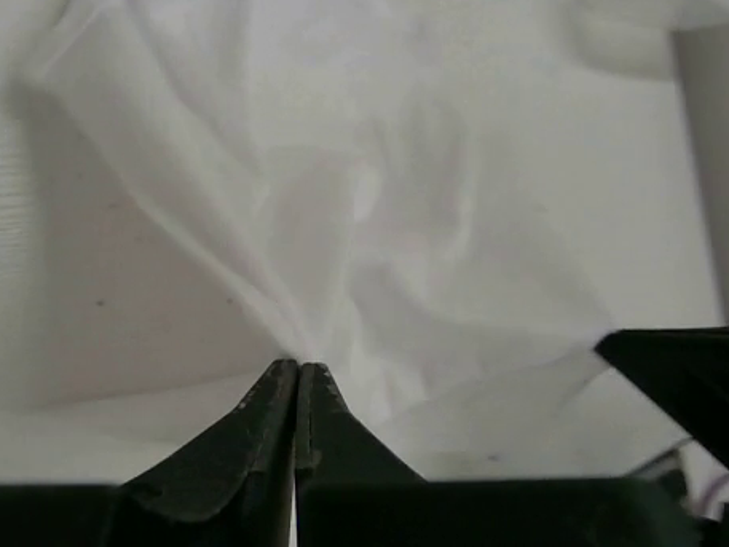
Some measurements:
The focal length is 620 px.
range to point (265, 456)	86 mm
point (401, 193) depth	409 mm
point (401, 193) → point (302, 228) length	82 mm
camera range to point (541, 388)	473 mm
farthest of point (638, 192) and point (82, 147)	Point (638, 192)
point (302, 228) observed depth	357 mm
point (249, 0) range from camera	356 mm
